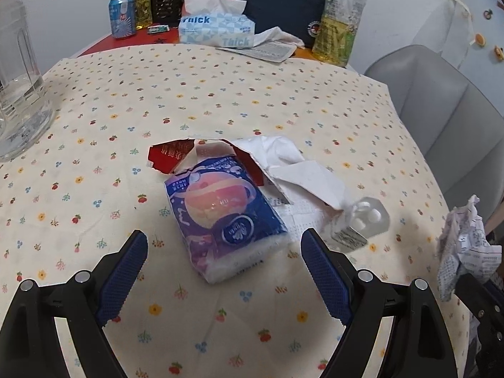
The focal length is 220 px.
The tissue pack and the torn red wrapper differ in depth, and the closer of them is the tissue pack.
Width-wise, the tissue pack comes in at 54 millimeters.
